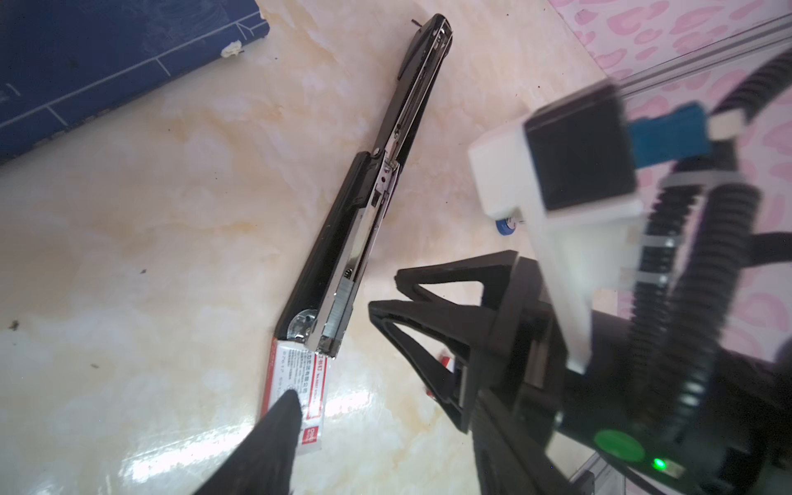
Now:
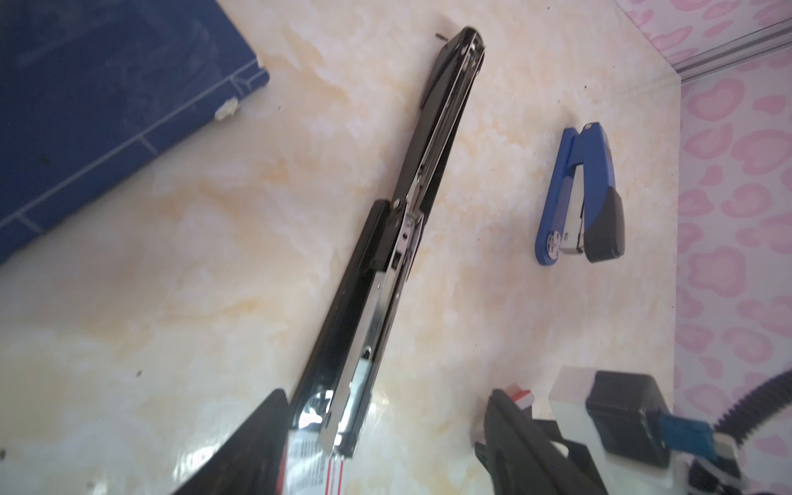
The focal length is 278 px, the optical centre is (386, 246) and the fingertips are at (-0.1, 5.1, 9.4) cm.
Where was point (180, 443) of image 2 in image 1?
[178, 340]
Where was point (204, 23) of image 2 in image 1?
out of view
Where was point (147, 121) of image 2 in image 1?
[163, 46]
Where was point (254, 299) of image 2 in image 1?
[249, 221]
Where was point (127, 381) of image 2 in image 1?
[132, 276]
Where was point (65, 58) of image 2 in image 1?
out of view
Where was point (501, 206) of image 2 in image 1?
[467, 177]
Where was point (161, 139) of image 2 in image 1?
[174, 65]
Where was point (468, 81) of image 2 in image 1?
[438, 59]
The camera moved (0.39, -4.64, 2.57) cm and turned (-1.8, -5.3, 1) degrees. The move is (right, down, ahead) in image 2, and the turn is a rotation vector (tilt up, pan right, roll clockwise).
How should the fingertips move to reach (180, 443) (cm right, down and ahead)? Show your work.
Match in image 1: (178, 340)
Lens distortion: small
With the camera's turn undone = (178, 340) rotated by (1.8, 5.3, -1) degrees = (219, 328)
Disparity in y = 328 - 443 = -115 px
Pixels from centre = 328 - 246 = 82 px
Depth = (focal length × move down - pixels from centre × move ahead) / disparity = (278 × (-4.64) - 82 × 2.57) / (-115) = (-1289.92 - 210.74) / (-115) = -1500.66 / (-115) = 13.0 cm
Right of the camera ≈ -9.7 cm
Down from the camera ≈ 8.7 cm
Offset = (right, down, depth) - fingertips = (-9.7, 8.7, 13.0) - (-0.1, 5.1, 9.4) = (-9.6, 3.6, 3.6) cm
Between the fingers? no
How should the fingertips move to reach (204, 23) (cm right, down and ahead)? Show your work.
Match in image 1: out of view, so can't triangulate
Depth ≈ 13.3 cm
Right of the camera ≈ -8.7 cm
Down from the camera ≈ -10.0 cm
Offset = (right, down, depth) - fingertips = (-8.7, -10.0, 13.3) - (-0.1, 5.1, 9.4) = (-8.6, -15.1, 3.9) cm
Between the fingers? no
